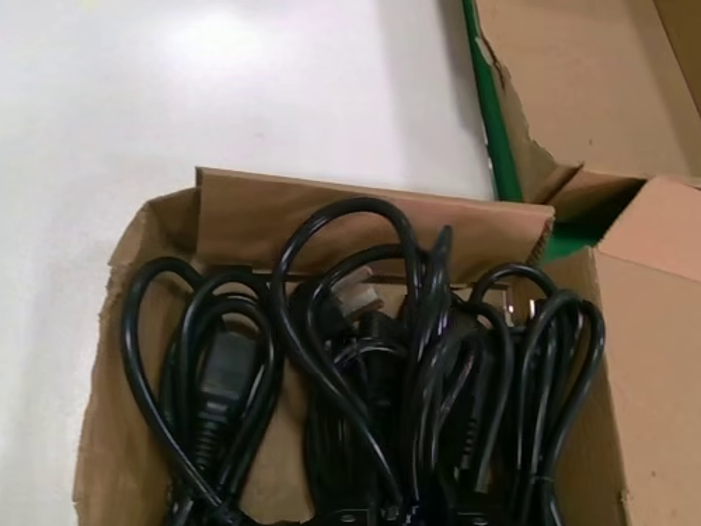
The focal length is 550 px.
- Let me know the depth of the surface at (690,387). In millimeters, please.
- The camera is 285 mm from the surface at (690,387).
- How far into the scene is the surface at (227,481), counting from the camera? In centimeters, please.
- The depth is 22.4 cm.
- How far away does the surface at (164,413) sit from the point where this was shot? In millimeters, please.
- The camera is 228 mm from the surface at (164,413).
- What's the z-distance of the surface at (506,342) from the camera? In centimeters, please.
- That's 24.4 cm.
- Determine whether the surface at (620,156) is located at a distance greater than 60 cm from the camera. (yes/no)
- No
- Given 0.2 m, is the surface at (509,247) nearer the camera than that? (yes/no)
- No
